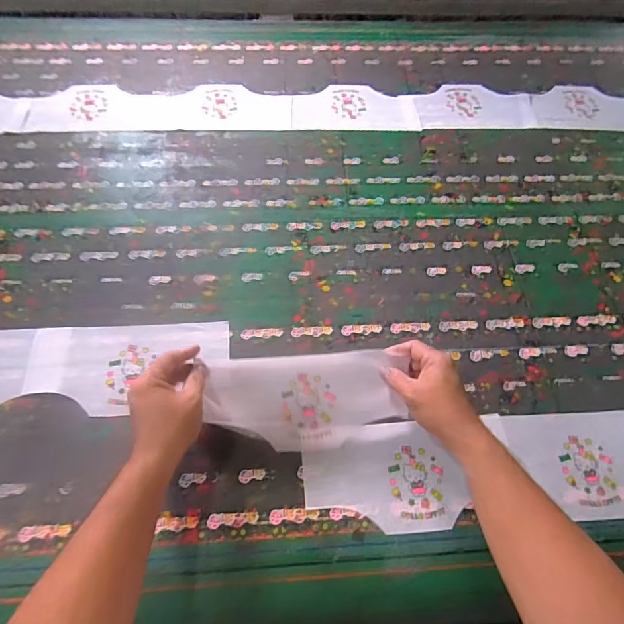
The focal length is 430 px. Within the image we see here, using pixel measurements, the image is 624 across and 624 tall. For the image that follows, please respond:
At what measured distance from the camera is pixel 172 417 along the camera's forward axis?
0.48 meters

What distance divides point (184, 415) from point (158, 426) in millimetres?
30

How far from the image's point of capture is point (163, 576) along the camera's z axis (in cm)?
50.0

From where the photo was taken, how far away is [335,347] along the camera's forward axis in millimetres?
650

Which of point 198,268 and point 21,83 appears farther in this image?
point 21,83

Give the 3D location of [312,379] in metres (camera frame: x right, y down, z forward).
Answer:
(0.000, 0.092, 0.583)

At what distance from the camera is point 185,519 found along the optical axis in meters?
0.54

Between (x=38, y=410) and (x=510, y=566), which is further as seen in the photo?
(x=38, y=410)

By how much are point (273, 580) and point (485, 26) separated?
1290 mm

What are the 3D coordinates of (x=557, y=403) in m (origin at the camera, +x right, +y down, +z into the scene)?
(0.359, 0.133, 0.628)

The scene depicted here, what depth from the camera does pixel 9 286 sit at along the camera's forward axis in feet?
2.25

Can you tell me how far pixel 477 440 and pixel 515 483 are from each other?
0.05 meters

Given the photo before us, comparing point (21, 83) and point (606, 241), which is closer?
point (606, 241)

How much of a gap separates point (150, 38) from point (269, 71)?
0.32 meters

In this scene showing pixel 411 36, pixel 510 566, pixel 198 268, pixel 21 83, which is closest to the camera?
pixel 510 566

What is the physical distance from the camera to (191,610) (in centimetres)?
49.6

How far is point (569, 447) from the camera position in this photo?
0.60 metres

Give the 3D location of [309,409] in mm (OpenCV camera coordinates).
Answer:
(-4, 133, 584)

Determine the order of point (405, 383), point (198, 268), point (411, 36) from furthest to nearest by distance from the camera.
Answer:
1. point (411, 36)
2. point (198, 268)
3. point (405, 383)

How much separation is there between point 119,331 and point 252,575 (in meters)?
0.39

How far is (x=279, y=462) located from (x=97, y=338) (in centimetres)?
33.1

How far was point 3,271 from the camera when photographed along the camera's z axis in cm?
69.8

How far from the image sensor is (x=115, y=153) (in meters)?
0.82
